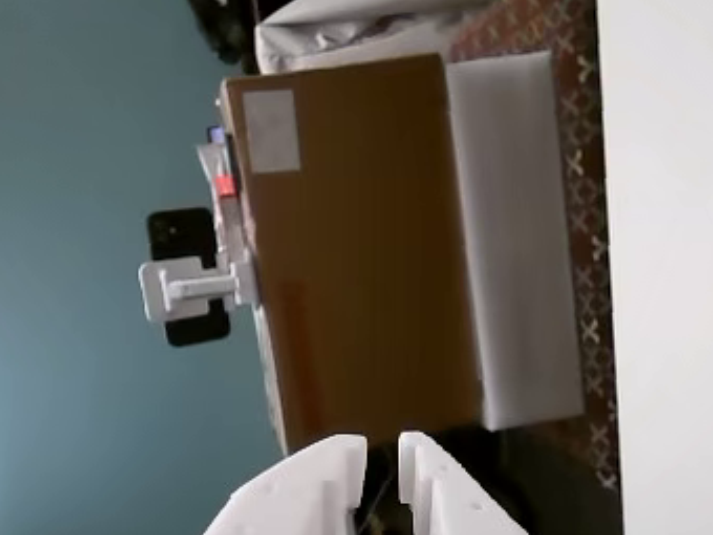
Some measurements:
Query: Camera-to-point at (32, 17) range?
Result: roughly 2.13 m
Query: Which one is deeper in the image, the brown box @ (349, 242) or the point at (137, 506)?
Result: the point at (137, 506)
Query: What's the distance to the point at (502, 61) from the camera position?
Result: roughly 0.89 m
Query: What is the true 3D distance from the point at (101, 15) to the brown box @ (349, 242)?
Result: roughly 1.61 m
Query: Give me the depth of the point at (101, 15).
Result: roughly 2.16 m
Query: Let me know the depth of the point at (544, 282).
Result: roughly 0.93 m
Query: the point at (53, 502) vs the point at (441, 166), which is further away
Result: the point at (53, 502)
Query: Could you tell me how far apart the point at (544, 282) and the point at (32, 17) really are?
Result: roughly 1.80 m
